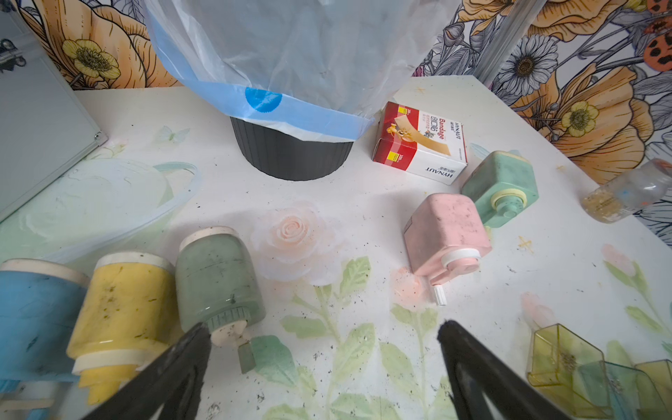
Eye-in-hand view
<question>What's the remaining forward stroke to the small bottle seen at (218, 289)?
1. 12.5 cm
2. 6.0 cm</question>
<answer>2. 6.0 cm</answer>
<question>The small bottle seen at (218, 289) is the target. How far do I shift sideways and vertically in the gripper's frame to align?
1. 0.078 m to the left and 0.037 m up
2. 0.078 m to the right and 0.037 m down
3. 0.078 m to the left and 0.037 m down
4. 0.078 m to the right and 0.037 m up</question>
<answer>3. 0.078 m to the left and 0.037 m down</answer>
